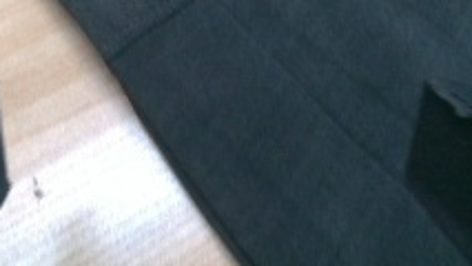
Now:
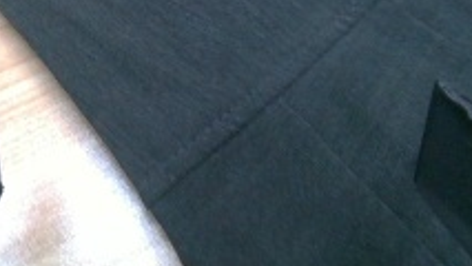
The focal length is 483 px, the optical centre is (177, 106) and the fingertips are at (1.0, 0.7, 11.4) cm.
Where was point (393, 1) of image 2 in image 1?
out of view
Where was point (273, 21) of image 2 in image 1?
out of view
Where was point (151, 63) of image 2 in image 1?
out of view
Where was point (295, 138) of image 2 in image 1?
[215, 19]
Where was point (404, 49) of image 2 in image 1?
out of view
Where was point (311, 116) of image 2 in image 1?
[229, 5]
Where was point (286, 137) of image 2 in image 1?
[208, 19]
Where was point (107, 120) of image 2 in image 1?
[78, 7]
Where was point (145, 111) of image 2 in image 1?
[106, 1]
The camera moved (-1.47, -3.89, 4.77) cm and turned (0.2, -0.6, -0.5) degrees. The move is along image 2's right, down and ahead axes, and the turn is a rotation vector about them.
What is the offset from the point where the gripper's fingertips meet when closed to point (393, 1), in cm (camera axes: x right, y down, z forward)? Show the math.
In image 1: out of view, so can't triangulate
Depth by eye: about 14.4 cm
Right of the camera = (x - centre x) * depth / focal length = (393 - 177) * 14.4 / 483 = 6.4 cm
Down from the camera = (y - centre y) * depth / focal length = (1 - 106) * 14.4 / 483 = -3.1 cm
From the fingertips = (right, down, depth) - fingertips = (6.4, -3.1, 14.4) - (1.0, 0.7, 11.4) = (5.4, -3.8, 3.0) cm
Between the fingers? no
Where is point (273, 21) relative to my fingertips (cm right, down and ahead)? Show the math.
In image 1: out of view, so can't triangulate
Depth by eye: about 14.1 cm
Right of the camera = (x - centre x) * depth / focal length = (273 - 177) * 14.1 / 483 = 2.8 cm
Down from the camera = (y - centre y) * depth / focal length = (21 - 106) * 14.1 / 483 = -2.5 cm
From the fingertips = (right, down, depth) - fingertips = (2.8, -2.5, 14.1) - (1.0, 0.7, 11.4) = (1.8, -3.2, 2.7) cm
Between the fingers? no
